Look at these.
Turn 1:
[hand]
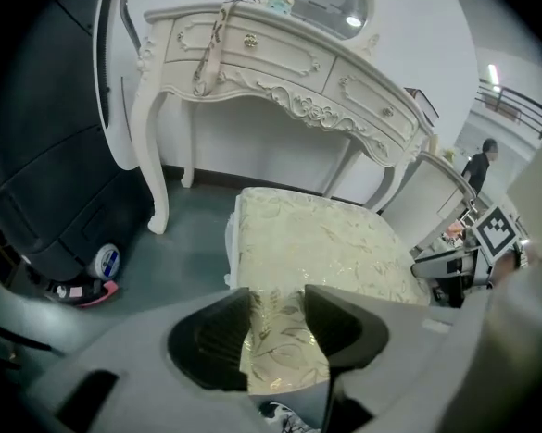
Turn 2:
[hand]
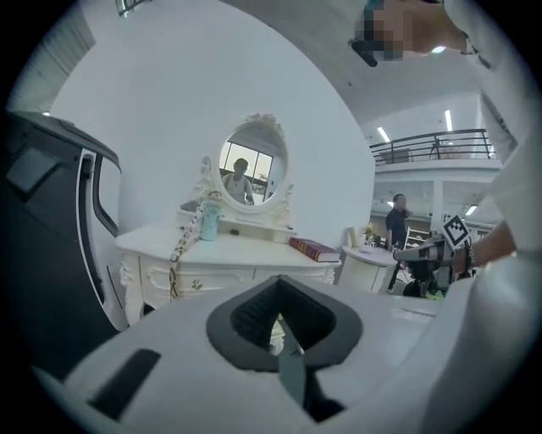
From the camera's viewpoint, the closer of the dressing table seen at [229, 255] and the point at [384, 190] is the dressing table seen at [229, 255].
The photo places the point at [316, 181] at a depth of 104.5 cm.
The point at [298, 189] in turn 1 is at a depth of 97.8 cm.
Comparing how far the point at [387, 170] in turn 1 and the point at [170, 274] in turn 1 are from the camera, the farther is the point at [387, 170] in turn 1.
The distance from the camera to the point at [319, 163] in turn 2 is 103.9 cm.
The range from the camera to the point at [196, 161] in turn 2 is 62.8 cm.
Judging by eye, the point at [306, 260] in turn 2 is 57.0 cm from the camera.
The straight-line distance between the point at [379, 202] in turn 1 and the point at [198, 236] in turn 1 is 82.2 cm.
